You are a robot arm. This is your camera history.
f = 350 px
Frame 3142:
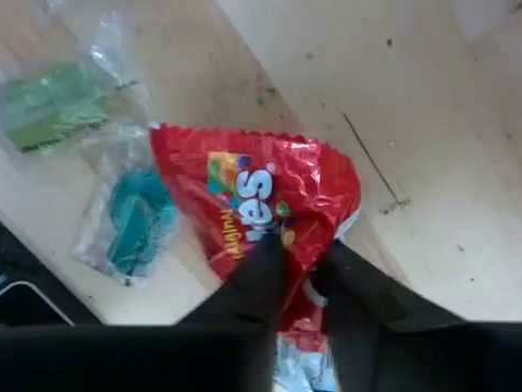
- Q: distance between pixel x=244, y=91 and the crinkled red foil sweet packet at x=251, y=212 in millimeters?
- about 36 mm
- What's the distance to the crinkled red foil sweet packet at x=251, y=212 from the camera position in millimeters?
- about 93 mm
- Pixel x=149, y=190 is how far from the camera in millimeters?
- about 123 mm
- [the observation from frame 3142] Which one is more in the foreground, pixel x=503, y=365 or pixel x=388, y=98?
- pixel x=503, y=365
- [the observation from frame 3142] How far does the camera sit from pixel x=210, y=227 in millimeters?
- about 100 mm
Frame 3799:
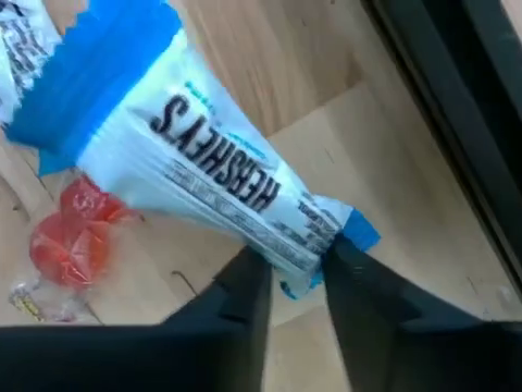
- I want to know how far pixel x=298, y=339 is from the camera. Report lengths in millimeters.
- about 116 mm
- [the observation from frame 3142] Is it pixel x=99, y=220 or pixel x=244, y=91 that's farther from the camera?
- pixel x=99, y=220
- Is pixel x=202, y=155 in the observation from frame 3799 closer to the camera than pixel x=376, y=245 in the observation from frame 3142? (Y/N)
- Y
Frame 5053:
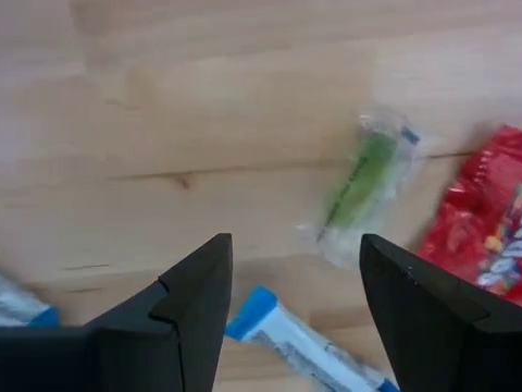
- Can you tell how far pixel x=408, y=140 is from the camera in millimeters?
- about 145 mm
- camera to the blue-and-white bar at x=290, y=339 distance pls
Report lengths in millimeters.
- about 160 mm
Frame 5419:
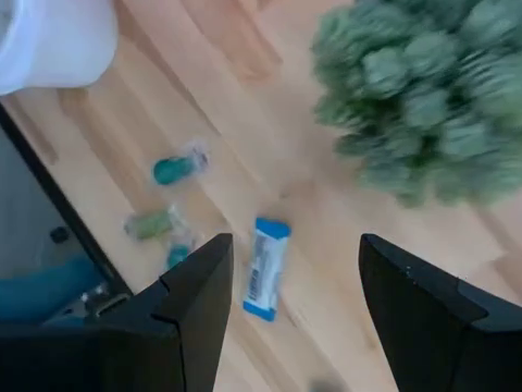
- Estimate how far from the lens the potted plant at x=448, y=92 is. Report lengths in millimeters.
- about 153 mm
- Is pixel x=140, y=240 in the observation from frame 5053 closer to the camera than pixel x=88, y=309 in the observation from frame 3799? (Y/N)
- N
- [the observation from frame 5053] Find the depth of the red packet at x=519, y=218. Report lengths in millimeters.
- about 144 mm
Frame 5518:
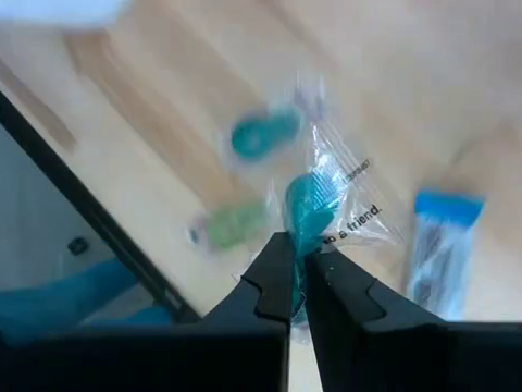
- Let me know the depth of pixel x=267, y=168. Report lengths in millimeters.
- about 221 mm
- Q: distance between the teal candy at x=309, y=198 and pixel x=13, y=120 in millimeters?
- about 277 mm
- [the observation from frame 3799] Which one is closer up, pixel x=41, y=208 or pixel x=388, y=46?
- pixel x=388, y=46
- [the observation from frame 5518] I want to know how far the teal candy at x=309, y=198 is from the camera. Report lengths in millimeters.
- about 101 mm
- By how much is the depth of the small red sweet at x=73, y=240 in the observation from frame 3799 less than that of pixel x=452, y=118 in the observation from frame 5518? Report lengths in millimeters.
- 70 mm
